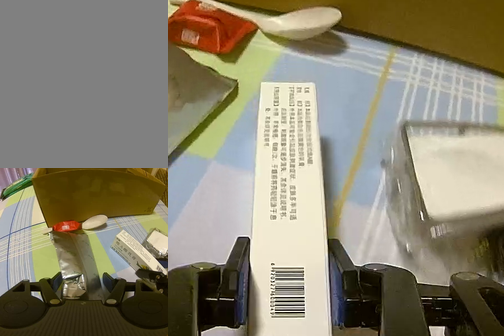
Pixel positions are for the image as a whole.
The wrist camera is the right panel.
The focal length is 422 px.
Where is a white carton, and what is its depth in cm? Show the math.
Position in the image: (290, 202)
Opposite edges: (252, 220), (326, 220)
Size in the image = 326 - 252 = 74 px
Real size: about 2.2 cm
Depth = focal length * real size / size in the image = 422 * 2.2 / 74 = 12.5 cm
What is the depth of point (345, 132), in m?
0.229
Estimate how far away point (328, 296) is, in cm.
11.0
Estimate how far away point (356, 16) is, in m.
0.274
